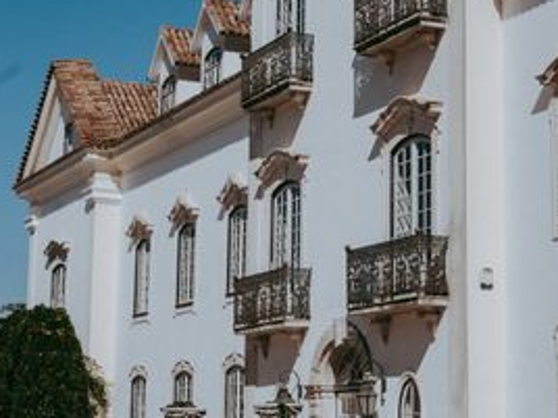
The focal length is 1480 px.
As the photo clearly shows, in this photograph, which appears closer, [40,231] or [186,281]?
[186,281]

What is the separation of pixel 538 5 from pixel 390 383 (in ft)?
19.8

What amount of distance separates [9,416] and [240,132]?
36.8 ft

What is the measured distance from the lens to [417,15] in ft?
69.6

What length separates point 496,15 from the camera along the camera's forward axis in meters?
21.2

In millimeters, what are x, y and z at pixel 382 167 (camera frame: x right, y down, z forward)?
(1586, -640, 22781)

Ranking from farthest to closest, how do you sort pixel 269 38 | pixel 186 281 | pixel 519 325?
pixel 186 281
pixel 269 38
pixel 519 325

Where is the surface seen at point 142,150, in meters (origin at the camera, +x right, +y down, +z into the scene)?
(-3.24, -1.39, 35.62)

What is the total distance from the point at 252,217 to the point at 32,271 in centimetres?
1705

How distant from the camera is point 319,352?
78.8 feet

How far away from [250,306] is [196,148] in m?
7.15

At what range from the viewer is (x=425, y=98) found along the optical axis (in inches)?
849

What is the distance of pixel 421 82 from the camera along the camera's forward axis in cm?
2193

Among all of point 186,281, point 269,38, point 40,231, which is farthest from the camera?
point 40,231

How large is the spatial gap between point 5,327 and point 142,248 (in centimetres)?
506

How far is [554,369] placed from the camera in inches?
765

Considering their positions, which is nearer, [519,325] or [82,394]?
[519,325]

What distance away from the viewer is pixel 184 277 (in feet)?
107

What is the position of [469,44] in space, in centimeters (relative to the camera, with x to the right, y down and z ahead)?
(270, -233, 2083)

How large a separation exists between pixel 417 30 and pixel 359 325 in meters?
4.78

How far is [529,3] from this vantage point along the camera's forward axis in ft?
67.5

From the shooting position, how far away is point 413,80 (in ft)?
72.7

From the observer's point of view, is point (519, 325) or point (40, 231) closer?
point (519, 325)
